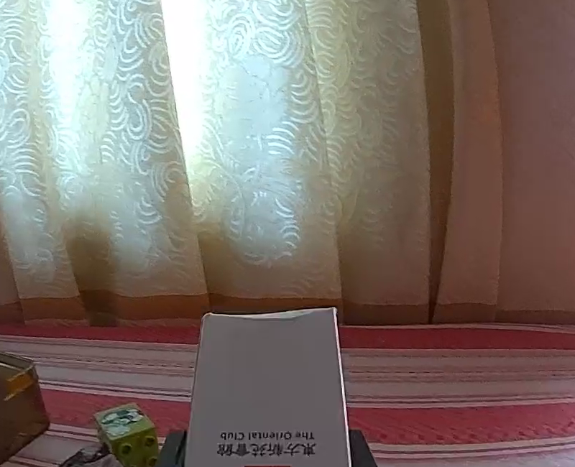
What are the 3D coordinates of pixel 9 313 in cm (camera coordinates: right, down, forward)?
(-36.8, 9.0, 49.6)

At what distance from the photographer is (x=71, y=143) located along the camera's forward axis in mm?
497

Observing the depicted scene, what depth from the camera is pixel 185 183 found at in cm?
47.0

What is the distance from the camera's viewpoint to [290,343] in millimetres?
120

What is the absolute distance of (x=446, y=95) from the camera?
17.48 inches

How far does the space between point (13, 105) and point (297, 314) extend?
47.0 centimetres

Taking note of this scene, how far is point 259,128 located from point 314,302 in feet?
0.662

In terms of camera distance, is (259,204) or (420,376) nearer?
(420,376)

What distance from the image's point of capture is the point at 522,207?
468mm

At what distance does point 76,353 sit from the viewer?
0.419 m

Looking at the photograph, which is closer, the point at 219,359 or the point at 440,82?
the point at 219,359

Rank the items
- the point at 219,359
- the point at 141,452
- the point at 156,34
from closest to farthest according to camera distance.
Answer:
the point at 219,359 → the point at 141,452 → the point at 156,34

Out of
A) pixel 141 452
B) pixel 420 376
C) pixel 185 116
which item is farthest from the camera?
pixel 185 116

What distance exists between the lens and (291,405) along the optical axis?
104 mm

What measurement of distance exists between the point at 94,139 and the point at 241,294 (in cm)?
25.6

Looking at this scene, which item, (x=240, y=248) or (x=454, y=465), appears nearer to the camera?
(x=454, y=465)

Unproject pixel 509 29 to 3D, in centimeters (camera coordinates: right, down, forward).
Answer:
(25.1, -24.6, 42.3)

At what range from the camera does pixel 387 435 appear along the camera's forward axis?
0.926ft

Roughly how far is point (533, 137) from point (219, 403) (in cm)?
48.5

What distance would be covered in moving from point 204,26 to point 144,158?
0.163 meters

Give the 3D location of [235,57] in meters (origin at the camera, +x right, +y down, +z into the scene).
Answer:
(-0.052, -0.189, 0.443)

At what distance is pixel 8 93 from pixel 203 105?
0.763ft

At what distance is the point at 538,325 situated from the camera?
0.492m
